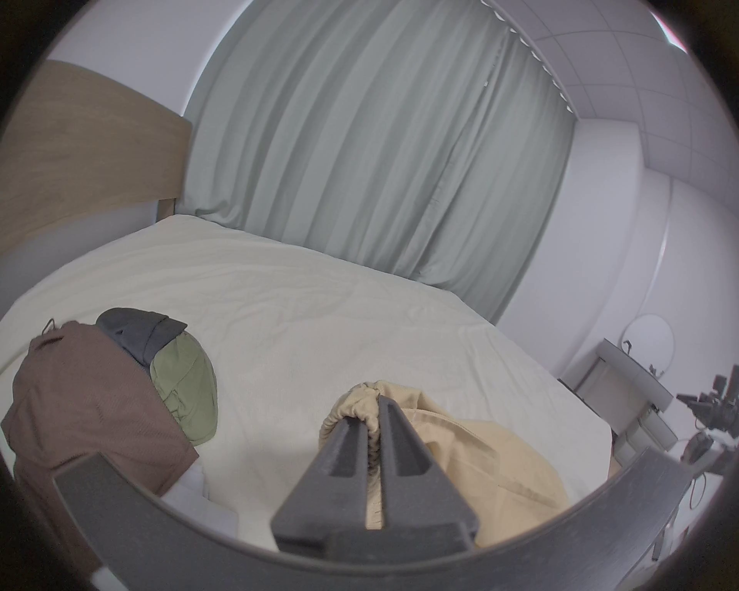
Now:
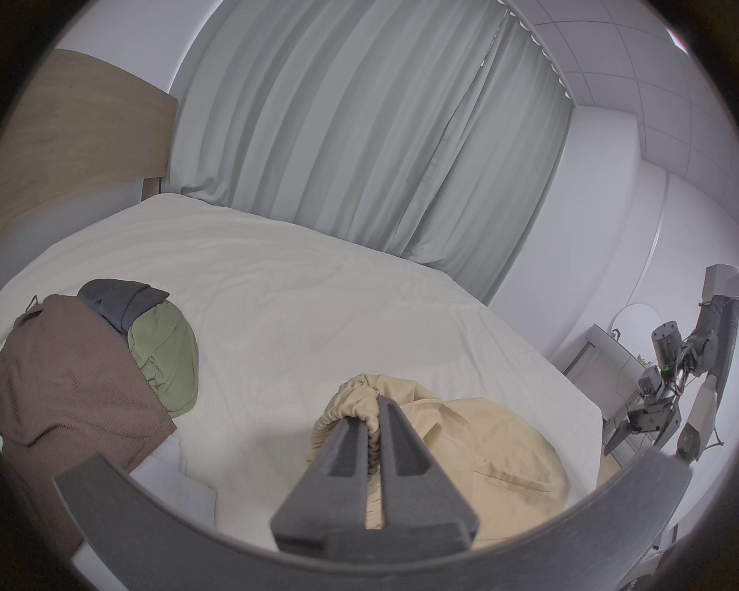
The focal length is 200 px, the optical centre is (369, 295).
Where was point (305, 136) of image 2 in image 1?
[315, 162]
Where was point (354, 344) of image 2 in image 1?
[364, 373]
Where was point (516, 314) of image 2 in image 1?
[526, 332]
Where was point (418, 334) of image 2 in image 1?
[426, 361]
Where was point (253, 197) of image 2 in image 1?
[265, 221]
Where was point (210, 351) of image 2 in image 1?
[228, 382]
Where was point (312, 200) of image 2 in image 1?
[323, 224]
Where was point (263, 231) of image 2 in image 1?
[275, 256]
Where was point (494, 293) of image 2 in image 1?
[503, 311]
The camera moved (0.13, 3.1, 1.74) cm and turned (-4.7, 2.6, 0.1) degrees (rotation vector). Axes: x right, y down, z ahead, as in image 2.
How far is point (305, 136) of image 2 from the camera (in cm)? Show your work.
In image 1: (315, 162)
Lens distortion: too large to triangulate
Depth ≈ 79.8 cm
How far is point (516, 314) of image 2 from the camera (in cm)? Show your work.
In image 1: (526, 332)
Lens distortion: too large to triangulate
Depth ≈ 170.9 cm
